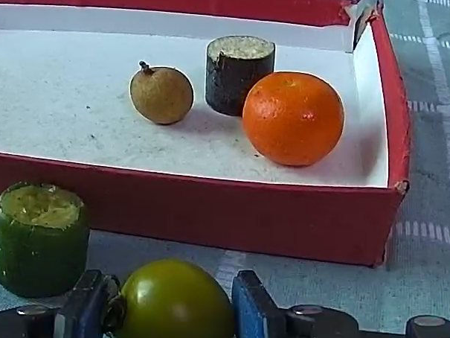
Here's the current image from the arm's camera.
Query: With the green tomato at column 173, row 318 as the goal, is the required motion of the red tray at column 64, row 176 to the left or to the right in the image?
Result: right
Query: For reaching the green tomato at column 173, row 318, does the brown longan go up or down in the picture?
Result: down
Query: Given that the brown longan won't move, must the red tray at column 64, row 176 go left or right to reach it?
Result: right
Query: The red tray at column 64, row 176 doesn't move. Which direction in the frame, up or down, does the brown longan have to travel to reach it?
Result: down
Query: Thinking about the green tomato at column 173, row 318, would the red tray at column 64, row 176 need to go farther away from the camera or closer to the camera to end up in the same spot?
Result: closer
